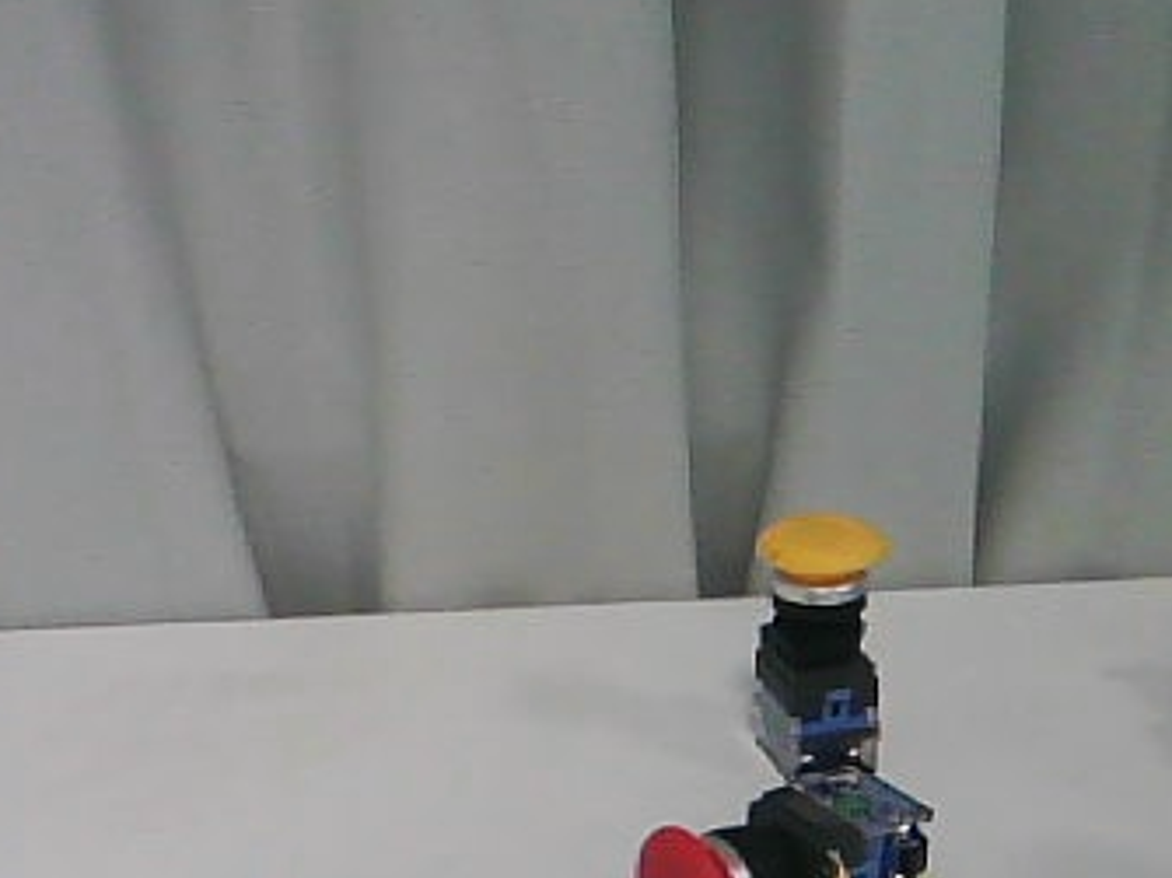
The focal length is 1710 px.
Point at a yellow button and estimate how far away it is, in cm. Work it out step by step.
Position in the image: (809, 547)
Edge pixels: (760, 550), (890, 550)
Size in pixels = 890 - 760 = 130 px
Actual size ≈ 3.9 cm
Distance from the camera = focal length × actual size / size in pixels = 1710 × 3.9 / 130 = 51.3 cm
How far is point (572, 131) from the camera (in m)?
0.59
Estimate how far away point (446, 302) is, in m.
0.62
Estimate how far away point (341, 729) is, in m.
0.60
